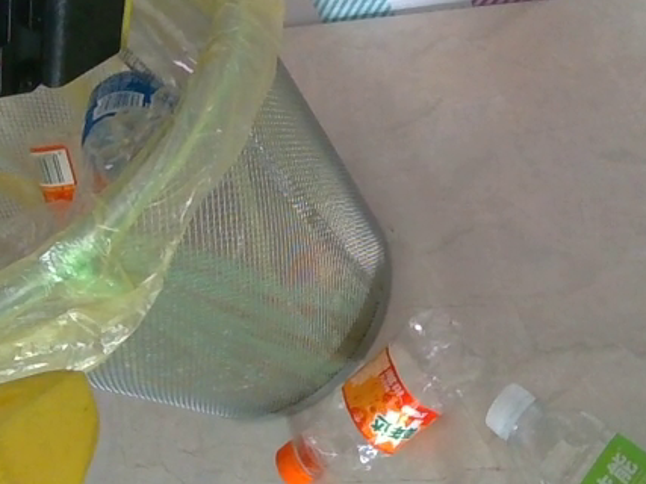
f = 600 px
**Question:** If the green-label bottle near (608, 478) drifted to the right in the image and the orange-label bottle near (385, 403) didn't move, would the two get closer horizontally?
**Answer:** No

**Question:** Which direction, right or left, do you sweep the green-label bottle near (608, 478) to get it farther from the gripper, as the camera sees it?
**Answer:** Right

